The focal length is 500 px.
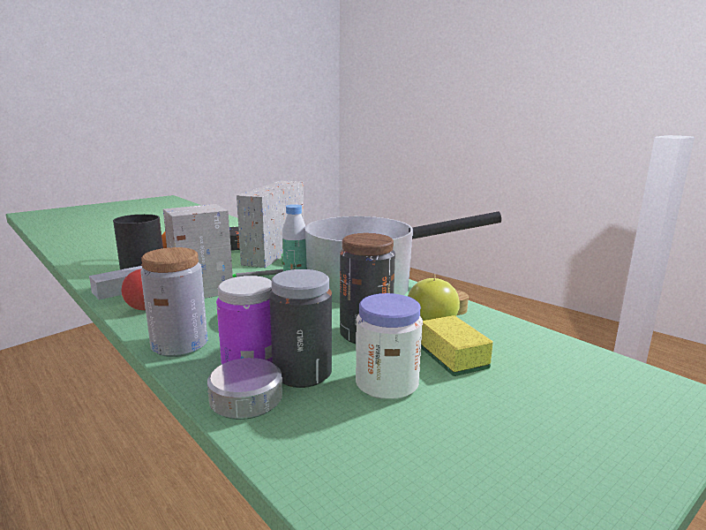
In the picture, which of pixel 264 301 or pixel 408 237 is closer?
pixel 264 301

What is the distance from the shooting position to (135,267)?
3.145 ft

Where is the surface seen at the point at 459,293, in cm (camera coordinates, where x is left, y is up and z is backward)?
(-18.3, -4.9, -85.8)

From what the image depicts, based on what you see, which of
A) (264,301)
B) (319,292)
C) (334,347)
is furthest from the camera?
(334,347)

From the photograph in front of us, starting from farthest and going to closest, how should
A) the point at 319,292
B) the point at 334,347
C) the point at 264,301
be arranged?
the point at 334,347 > the point at 264,301 > the point at 319,292

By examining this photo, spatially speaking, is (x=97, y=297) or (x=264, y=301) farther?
(x=97, y=297)

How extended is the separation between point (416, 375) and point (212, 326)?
0.353 metres

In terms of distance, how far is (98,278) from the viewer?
0.895m

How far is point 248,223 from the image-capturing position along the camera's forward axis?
104.3cm

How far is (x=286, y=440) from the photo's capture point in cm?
52.4

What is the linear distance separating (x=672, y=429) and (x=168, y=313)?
61.8 cm

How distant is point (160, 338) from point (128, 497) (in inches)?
50.44

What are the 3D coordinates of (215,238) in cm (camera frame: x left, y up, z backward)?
(24.1, 4.7, -87.7)

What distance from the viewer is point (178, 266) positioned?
655 millimetres

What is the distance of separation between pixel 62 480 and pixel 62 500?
3.96 inches

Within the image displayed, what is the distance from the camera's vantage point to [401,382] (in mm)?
586

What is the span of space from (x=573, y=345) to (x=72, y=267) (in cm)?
97.9

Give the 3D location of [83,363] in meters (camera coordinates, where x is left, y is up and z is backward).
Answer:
(1.347, -0.492, -2.496)

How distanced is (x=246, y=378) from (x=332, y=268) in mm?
328

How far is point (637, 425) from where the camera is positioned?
0.554 meters

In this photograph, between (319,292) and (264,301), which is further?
(264,301)

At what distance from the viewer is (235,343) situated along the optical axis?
0.626 m

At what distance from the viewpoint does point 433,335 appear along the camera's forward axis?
0.683m
